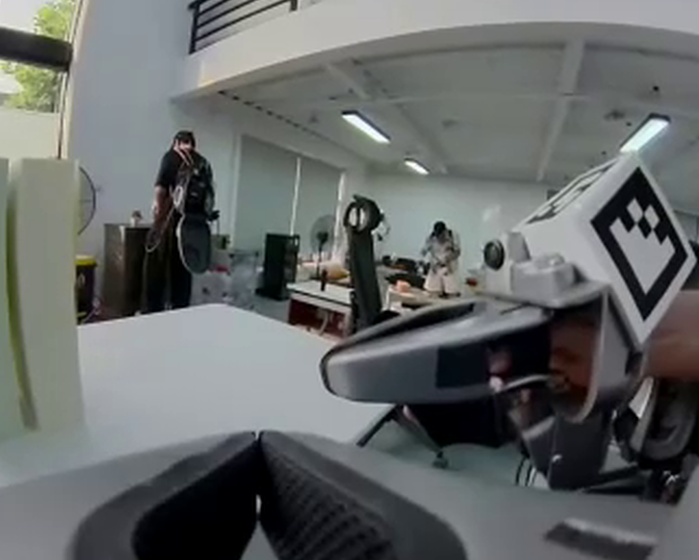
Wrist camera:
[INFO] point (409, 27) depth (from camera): 1927 millimetres.
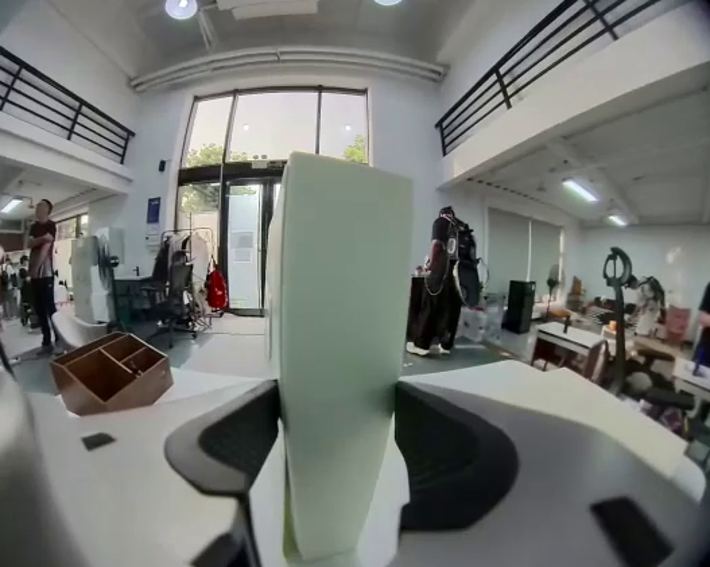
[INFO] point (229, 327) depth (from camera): 2593 millimetres.
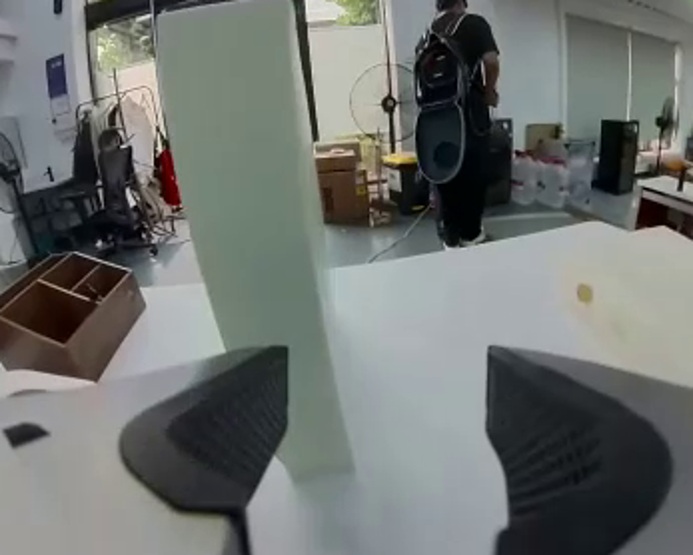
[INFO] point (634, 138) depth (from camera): 2590 millimetres.
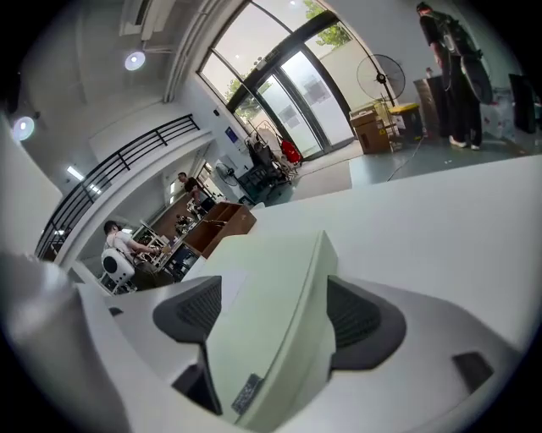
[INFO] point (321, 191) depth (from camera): 1812 millimetres.
